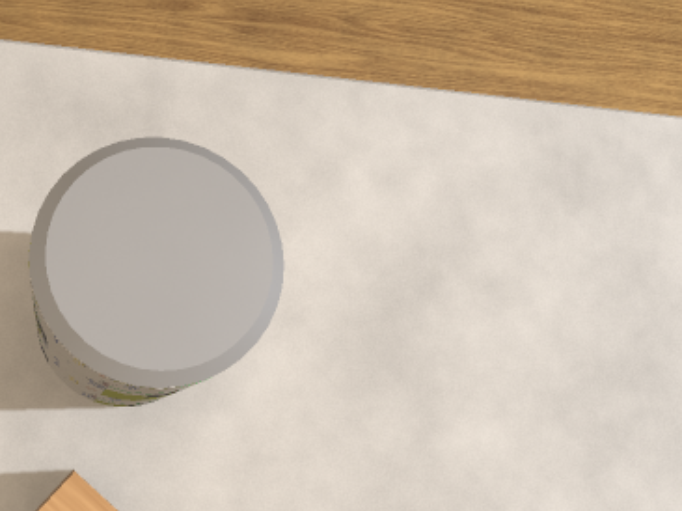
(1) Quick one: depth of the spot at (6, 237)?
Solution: It's 32.2 centimetres away.
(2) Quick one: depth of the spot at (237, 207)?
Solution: It's 22.6 centimetres away.
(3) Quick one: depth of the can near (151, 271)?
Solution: It's 21.5 centimetres away.
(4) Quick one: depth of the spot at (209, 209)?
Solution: It's 22.3 centimetres away.
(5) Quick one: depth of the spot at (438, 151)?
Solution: It's 38.9 centimetres away.
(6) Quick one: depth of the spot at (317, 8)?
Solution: It's 123.7 centimetres away.
